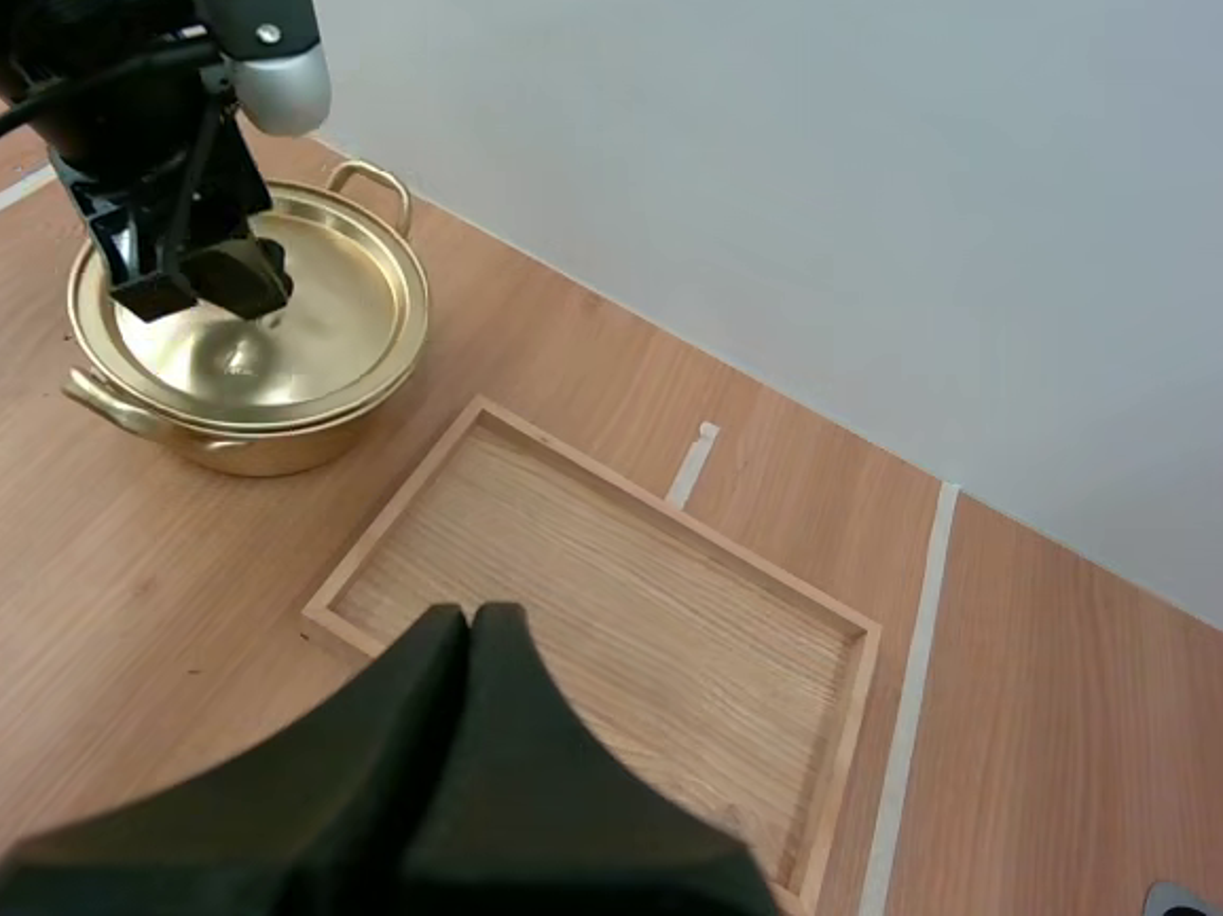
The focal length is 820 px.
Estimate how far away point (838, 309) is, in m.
0.499
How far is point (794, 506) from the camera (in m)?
0.508
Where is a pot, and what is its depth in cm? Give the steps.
Position in the image: (269, 396)
Edge pixels: (67, 386), (426, 289)
Size in the image = √((426 − 67)² + (386 − 289)²) = 372 px
Real size ≈ 17.5 cm
Depth = focal length × real size ÷ size in the image = 820 × 17.5 ÷ 372 = 38.6 cm
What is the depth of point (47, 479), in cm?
40.0
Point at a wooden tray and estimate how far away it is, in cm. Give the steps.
Position in the image: (716, 671)
Edge pixels: (383, 509), (846, 774)
Size in the image = √((846 − 383)² + (774 − 509)²) = 533 px
Real size ≈ 25.9 cm
Depth = focal length × real size ÷ size in the image = 820 × 25.9 ÷ 533 = 39.8 cm
